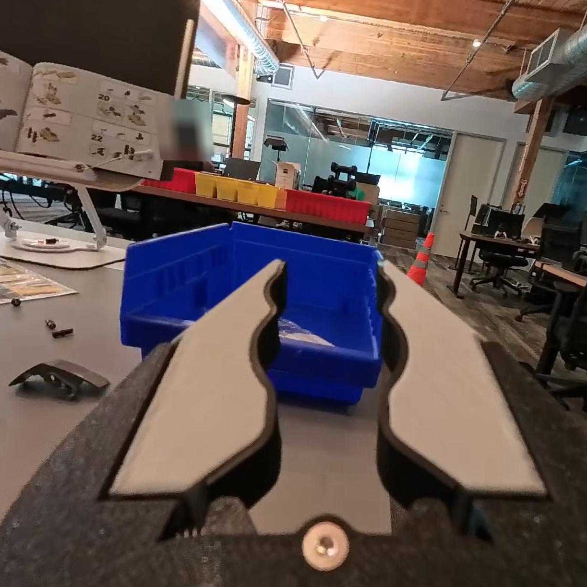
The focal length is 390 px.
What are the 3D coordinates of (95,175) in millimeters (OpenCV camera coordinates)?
(-260, -156, 560)

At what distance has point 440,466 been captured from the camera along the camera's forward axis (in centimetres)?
6.3

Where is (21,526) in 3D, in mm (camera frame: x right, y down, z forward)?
(-40, 35, 62)

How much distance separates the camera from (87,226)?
342.3cm

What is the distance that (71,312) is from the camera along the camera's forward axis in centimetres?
44.0

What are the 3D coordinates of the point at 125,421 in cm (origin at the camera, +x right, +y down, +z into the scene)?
(-3.1, 2.5, 7.8)

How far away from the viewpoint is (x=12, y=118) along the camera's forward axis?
554 millimetres

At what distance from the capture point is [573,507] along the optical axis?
55mm

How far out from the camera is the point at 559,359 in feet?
8.53

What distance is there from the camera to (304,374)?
30.1 cm

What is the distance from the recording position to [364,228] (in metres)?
1.82

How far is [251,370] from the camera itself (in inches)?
3.46
